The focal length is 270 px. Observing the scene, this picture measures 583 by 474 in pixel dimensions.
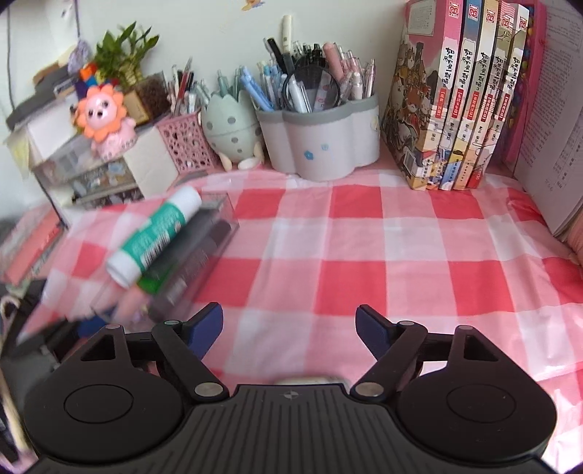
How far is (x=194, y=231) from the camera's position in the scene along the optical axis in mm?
238

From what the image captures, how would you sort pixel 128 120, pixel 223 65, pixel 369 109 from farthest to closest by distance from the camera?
1. pixel 223 65
2. pixel 128 120
3. pixel 369 109

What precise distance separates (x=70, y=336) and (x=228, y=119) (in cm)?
29.7

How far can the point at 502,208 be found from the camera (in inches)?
8.59

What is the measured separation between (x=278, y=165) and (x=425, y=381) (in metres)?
0.309

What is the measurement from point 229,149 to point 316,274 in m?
0.220

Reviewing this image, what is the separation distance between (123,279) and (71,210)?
34.0 centimetres

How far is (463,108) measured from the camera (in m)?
0.195

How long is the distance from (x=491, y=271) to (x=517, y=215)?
0.089m

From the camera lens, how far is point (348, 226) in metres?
0.253

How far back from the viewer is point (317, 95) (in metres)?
0.258

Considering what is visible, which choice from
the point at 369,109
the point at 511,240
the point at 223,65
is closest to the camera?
the point at 511,240

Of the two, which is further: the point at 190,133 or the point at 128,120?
the point at 190,133

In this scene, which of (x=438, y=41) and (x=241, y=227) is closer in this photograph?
(x=438, y=41)

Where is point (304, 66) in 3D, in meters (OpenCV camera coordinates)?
(0.014, -0.180, 0.232)

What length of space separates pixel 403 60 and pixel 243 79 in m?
0.203

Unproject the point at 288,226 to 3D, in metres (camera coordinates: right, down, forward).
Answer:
(-0.002, -0.019, 0.267)

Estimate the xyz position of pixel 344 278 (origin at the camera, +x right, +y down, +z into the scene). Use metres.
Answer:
(0.043, 0.026, 0.213)

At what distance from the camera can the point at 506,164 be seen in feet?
0.858

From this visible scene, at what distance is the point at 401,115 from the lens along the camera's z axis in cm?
28.8

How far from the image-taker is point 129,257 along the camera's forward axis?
186mm

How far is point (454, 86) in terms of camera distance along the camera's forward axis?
0.603ft
